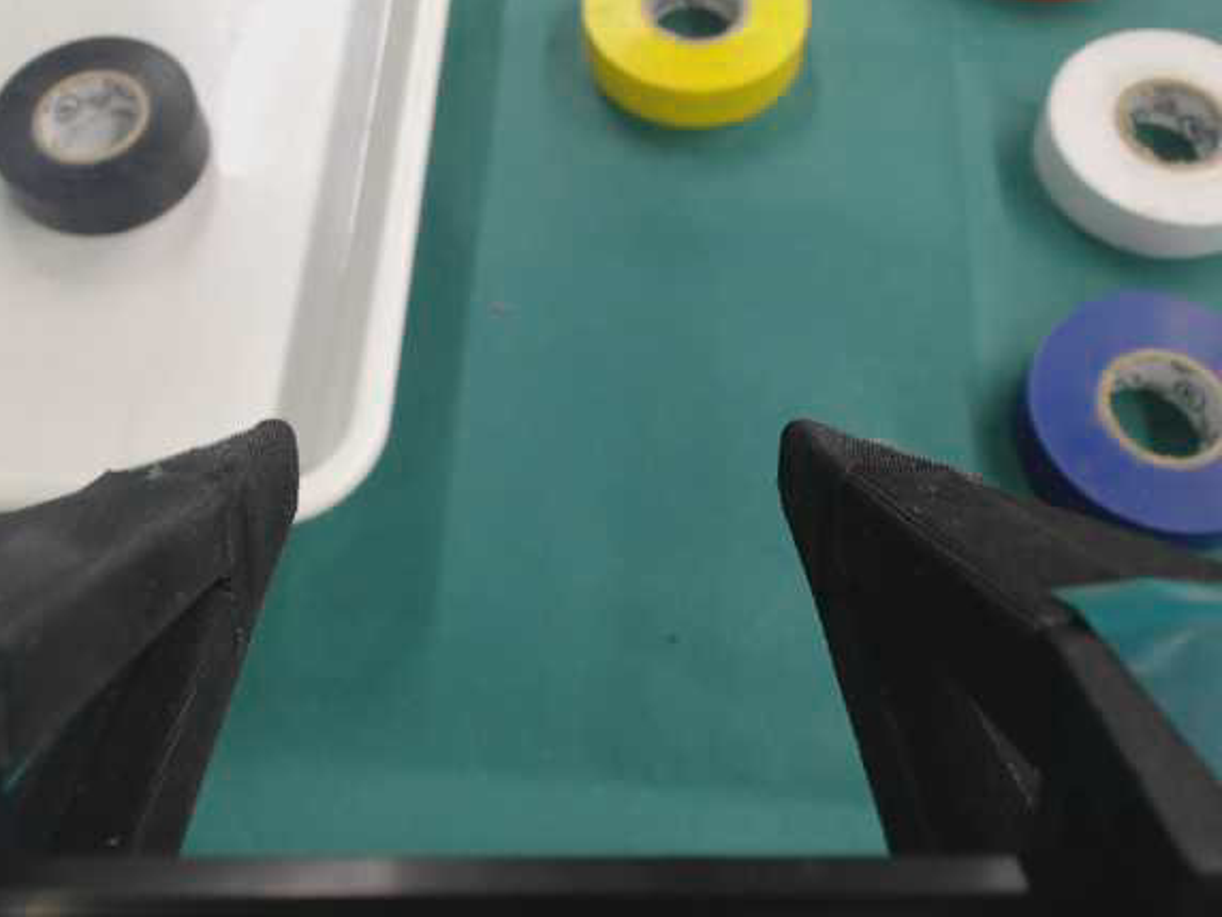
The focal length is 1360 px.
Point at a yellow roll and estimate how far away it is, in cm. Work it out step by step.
Position in the image: (688, 82)
Edges: (586, 25), (808, 25)
Span in pixels = 808 − 586 = 222 px
True span ≈ 7.3 cm
Distance from the camera = focal length × true span / span in pixels = 1360 × 7.3 / 222 = 44.7 cm
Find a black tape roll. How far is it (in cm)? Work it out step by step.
Position in the image: (99, 142)
Edges: (2, 174), (195, 97)
Span in pixels = √((195 − 2)² + (174 − 97)²) = 208 px
True span ≈ 6.4 cm
Distance from the camera = focal length × true span / span in pixels = 1360 × 6.4 / 208 = 41.8 cm
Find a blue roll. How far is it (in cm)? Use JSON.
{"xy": [1129, 340], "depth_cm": 38.7}
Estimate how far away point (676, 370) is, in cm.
40.8
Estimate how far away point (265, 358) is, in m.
0.413
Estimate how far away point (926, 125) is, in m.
0.448
